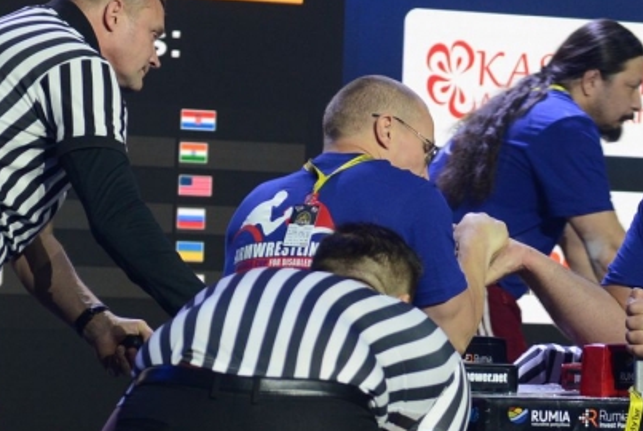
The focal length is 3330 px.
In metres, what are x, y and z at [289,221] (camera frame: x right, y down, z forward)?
(-0.06, 0.01, 6.15)

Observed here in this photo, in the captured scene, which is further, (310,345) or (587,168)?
(587,168)

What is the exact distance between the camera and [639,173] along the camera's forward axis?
9.71m

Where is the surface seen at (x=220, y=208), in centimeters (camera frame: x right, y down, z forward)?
(-27, -2, 911)

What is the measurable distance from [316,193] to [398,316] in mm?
1646

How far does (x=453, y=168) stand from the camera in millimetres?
8389

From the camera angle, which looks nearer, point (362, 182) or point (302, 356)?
point (302, 356)

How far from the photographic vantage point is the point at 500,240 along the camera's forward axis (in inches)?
262

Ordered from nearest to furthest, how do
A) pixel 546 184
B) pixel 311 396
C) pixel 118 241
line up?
1. pixel 311 396
2. pixel 118 241
3. pixel 546 184

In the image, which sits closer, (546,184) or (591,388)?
(591,388)

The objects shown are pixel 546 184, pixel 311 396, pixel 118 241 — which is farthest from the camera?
pixel 546 184

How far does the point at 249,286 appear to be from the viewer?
4.55 meters

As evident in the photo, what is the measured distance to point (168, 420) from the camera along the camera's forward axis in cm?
439

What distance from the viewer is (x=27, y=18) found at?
246 inches

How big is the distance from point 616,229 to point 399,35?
3.90 feet

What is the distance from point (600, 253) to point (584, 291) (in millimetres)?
1658

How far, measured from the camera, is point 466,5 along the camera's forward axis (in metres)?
9.46

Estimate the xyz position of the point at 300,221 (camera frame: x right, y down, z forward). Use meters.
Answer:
(-0.04, 0.01, 6.13)

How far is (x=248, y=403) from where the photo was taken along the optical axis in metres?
4.37

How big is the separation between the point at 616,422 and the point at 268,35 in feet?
12.0

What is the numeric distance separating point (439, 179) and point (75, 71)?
2.61 meters

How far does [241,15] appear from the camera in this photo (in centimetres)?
908

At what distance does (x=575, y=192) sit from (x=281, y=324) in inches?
155
